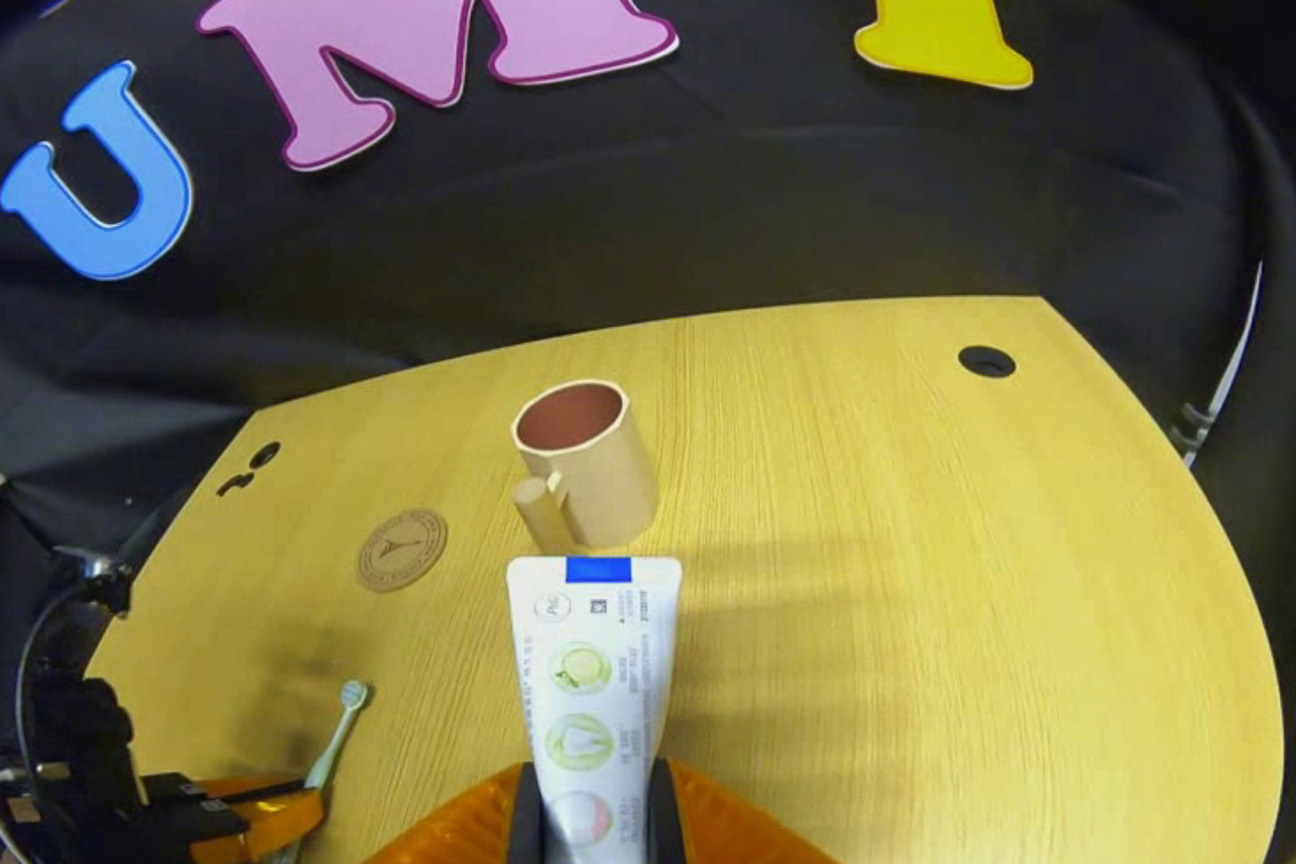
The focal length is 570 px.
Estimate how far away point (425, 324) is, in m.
0.614
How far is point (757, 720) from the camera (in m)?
0.279
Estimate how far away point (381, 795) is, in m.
0.303
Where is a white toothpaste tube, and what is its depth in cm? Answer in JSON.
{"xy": [596, 605], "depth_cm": 12.4}
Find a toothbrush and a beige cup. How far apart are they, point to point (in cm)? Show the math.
Toothbrush: at (352, 689), depth: about 36.4 cm
Beige cup: at (589, 490), depth: about 36.1 cm
Offset in the image plane: about 23.2 cm
Depth offset = 36.4 - 36.1 = 0.3 cm
Distance = sqrt(offset in the image plane^2 + depth offset^2) = sqrt(23.2^2 + 0.3^2) = 23.2 cm
